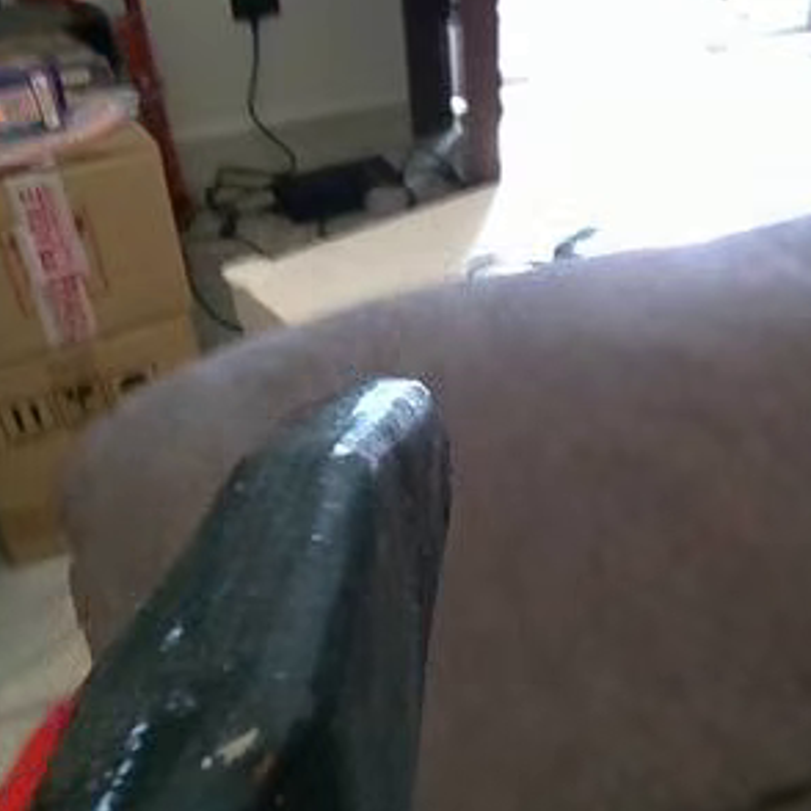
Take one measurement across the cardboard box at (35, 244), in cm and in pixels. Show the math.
Physical span: about 16.8 cm
Opposite edges: (19, 172), (59, 346)
Span in pixels = sqrt((59 - 19)^2 + (346 - 172)^2) = 179 px
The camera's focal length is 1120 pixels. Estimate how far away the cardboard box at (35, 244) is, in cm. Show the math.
Distance = focal length * physical span / span in pixels = 1120 * 16.8 / 179 = 105.1 cm
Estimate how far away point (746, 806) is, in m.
0.438
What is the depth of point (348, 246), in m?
1.004
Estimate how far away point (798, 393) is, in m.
0.474
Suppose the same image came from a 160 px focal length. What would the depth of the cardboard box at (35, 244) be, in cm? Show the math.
Distance = focal length * physical span / span in pixels = 160 * 16.8 / 179 = 15.0 cm
